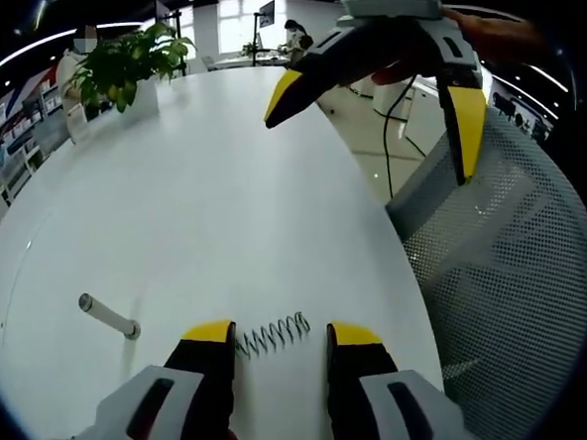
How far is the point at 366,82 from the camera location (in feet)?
11.445

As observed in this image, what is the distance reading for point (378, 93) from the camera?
2.805 meters

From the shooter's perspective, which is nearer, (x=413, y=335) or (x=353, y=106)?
(x=413, y=335)

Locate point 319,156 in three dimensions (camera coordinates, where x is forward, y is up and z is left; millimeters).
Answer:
(289, 92, -38)

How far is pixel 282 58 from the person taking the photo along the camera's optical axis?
232.8 cm

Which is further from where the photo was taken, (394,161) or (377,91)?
(377,91)

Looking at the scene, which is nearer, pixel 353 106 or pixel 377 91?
pixel 377 91

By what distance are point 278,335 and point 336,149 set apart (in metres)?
0.274

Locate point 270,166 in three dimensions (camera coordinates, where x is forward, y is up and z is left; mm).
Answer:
(261, 68, 30)

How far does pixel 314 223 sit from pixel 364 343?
0.130 meters

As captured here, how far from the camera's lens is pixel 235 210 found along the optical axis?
0.673ft

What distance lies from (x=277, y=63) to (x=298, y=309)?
3090 mm

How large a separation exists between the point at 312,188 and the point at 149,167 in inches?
9.85

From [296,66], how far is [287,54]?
335.9 centimetres

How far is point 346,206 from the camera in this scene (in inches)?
8.60

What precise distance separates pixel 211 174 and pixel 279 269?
0.157 meters

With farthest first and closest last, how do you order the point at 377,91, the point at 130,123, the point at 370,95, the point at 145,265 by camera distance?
the point at 370,95 → the point at 377,91 → the point at 130,123 → the point at 145,265

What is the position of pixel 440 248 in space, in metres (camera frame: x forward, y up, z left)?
(0.183, -0.028, -0.158)

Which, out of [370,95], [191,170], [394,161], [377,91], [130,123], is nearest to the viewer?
[191,170]

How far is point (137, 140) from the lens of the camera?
0.346 metres

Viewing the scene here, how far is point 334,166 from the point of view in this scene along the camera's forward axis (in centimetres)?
27.1

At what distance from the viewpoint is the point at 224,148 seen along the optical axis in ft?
0.972

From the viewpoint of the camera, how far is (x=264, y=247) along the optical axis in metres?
0.176
